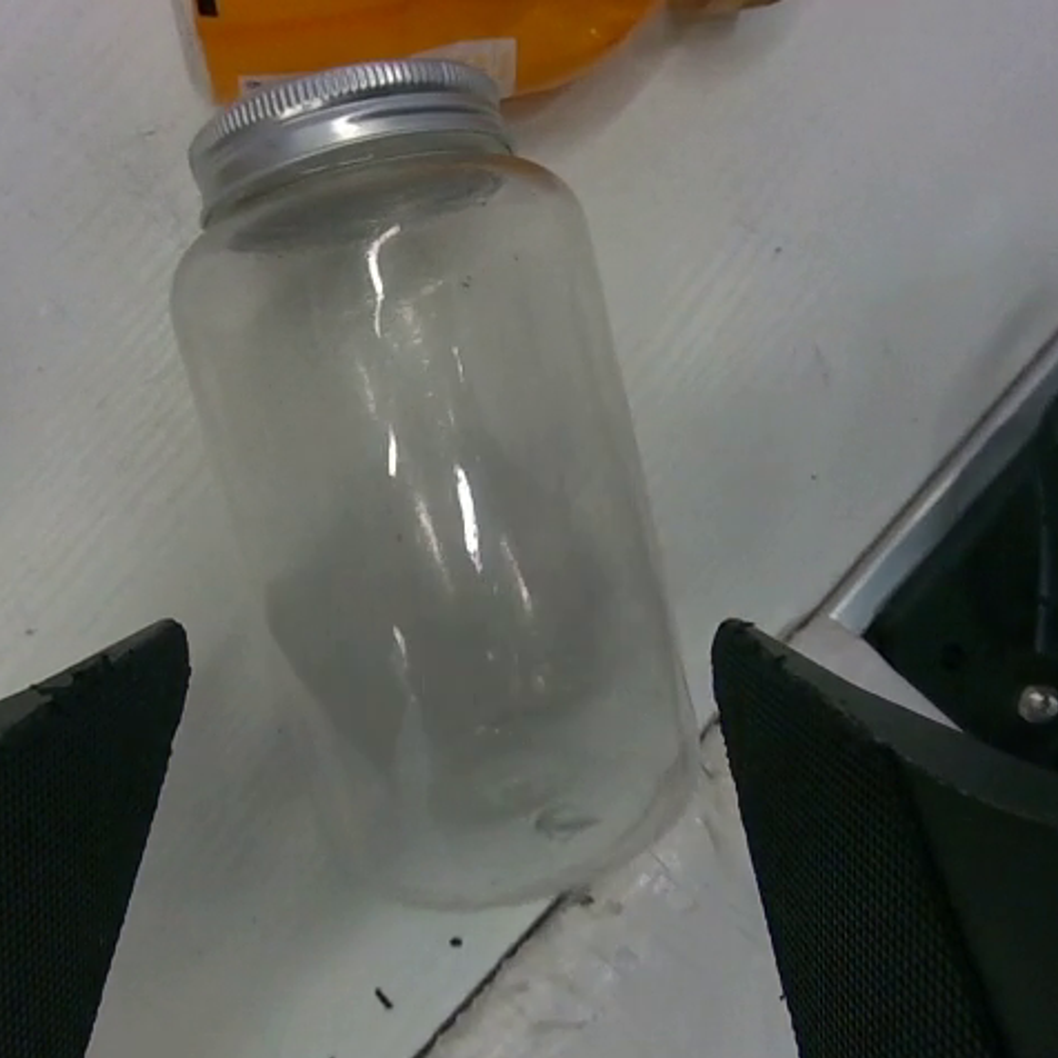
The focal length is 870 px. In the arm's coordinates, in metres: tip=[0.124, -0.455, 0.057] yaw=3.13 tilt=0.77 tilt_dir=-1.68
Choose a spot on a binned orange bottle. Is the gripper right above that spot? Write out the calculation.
Binned orange bottle: pixel (534, 45)
Going straight down, the gripper lands at: (440, 683)
Gap right in the image: about 0.019 m
Gap up in the image: about 0.113 m
Image right, in the arm's axes = (cos(yaw), sin(yaw)) = (cos(3.13), sin(3.13)) = (-1.000, 0.012)
Image up, in the arm's axes = (-sin(yaw), cos(yaw)) = (-0.012, -1.000)
Move = gap right * image right + gap up * image up = 0.019 * (-1.000, 0.012) + 0.113 * (-0.012, -1.000) = (-0.020, -0.113) m
Target = tip + move = (0.124, -0.455) + (-0.020, -0.113) = (0.104, -0.568) m
Distance to move = sqrt((-0.020)^2 + (-0.113)^2) = 0.115 m
Lined up (within 0.02 m)? 0.115 >= 0.02, so no
